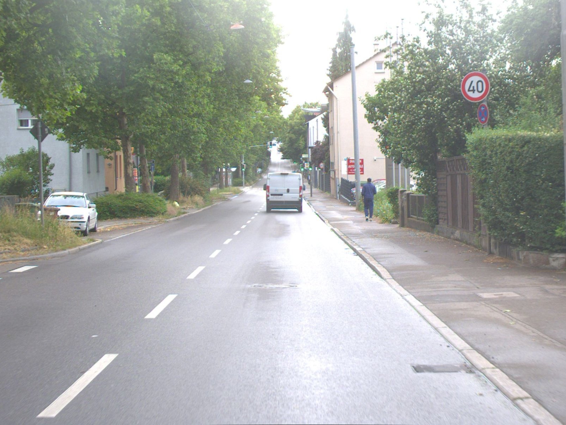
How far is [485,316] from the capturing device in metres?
14.1

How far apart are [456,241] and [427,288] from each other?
37.1ft

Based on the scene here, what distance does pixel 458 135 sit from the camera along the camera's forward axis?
105 feet

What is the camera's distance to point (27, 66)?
3033 centimetres

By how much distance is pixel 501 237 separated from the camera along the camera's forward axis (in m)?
23.9

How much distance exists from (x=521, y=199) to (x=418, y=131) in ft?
41.6

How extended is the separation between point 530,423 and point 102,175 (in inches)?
2628

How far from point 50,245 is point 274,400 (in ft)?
62.1

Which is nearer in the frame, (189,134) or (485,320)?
(485,320)

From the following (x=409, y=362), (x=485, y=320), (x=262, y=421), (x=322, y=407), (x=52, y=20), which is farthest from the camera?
(x=52, y=20)

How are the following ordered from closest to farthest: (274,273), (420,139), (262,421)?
(262,421) → (274,273) → (420,139)

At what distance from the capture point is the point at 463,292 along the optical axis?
57.2 feet

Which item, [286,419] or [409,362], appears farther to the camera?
[409,362]

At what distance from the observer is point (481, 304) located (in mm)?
15597

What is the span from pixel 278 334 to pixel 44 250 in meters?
14.2

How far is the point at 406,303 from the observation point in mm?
16080

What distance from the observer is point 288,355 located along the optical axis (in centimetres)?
1134

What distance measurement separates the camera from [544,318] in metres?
13.7

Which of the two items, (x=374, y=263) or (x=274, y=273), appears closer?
(x=274, y=273)

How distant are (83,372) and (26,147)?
62186 millimetres

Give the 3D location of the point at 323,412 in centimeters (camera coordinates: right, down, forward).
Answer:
(28, 137, 842)

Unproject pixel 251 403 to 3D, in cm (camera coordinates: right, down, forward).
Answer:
(-22, 136, 873)

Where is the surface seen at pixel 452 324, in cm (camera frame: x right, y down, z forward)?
(192, 125, 1366)
